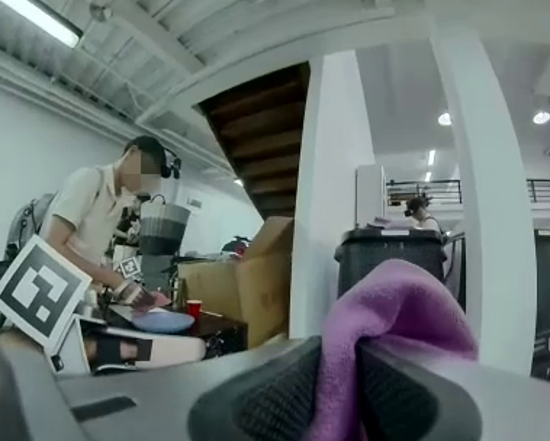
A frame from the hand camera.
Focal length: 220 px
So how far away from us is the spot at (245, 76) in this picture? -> 5.7 feet
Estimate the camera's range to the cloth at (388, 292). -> 0.3 feet
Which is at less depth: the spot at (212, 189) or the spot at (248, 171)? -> the spot at (248, 171)
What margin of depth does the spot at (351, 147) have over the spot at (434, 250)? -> 3.9 feet
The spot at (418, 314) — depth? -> 0.3 feet
